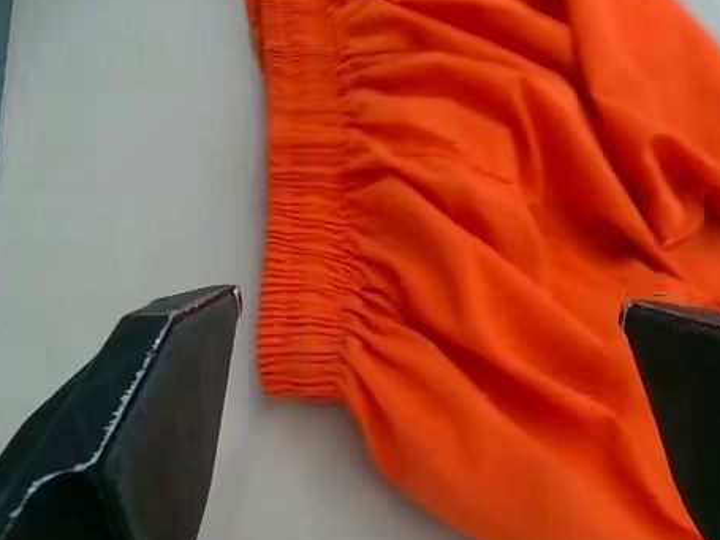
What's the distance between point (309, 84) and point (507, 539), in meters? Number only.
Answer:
0.171
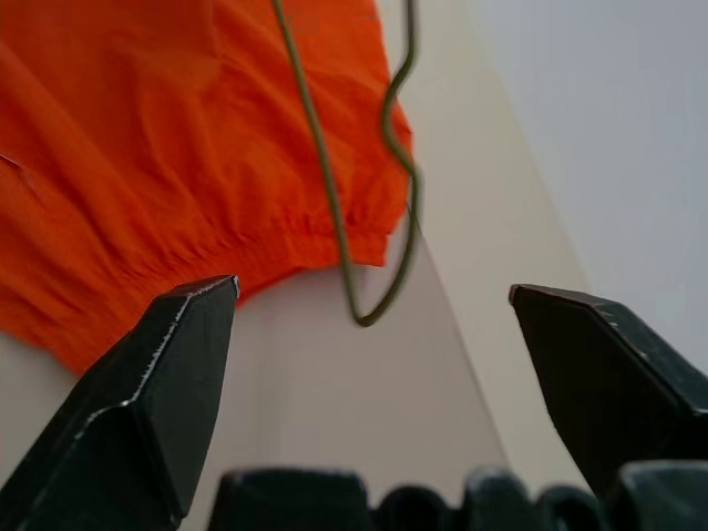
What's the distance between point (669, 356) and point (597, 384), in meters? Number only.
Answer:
0.011
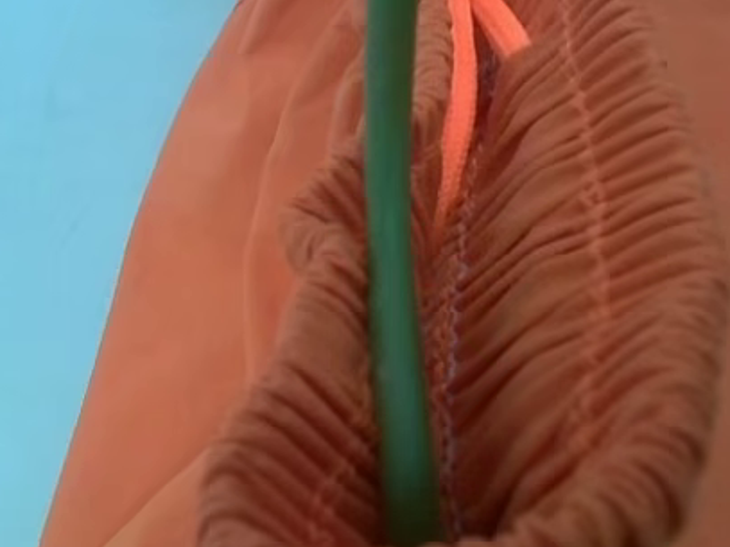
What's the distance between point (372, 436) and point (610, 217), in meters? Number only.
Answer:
0.042
